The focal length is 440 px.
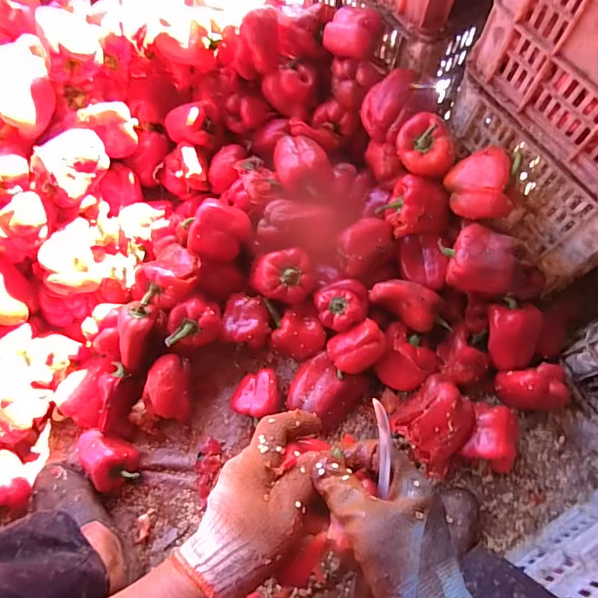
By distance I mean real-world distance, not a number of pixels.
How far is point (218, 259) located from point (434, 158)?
1.237ft

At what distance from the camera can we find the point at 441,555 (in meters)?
0.290

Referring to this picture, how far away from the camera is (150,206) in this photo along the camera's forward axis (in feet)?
2.755

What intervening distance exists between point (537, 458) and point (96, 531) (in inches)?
27.77

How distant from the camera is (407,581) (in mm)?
275

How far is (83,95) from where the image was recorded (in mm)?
782

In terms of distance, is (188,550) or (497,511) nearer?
(188,550)

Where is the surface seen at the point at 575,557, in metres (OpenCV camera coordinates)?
(0.354, 0.332, 0.576)

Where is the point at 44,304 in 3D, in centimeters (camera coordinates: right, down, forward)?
(-44.5, 0.9, 76.4)

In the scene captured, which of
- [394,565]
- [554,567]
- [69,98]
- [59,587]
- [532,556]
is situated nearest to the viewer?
[394,565]

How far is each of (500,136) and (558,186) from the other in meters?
0.113

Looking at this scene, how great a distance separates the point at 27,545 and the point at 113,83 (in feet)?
2.552

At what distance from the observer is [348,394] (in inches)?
29.47

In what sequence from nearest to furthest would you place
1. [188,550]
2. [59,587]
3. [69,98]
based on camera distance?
[188,550]
[59,587]
[69,98]

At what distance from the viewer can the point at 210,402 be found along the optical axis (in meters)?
0.781

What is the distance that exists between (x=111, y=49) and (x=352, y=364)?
2.239ft

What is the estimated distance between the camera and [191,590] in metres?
0.291

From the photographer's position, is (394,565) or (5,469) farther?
(5,469)

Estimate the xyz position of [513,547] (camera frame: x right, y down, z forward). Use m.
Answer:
(0.333, 0.387, 0.696)

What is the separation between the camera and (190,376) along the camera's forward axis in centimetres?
76.3

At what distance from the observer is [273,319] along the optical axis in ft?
2.484

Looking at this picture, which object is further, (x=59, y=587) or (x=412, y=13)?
(x=412, y=13)

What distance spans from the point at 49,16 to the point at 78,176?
24.7 centimetres
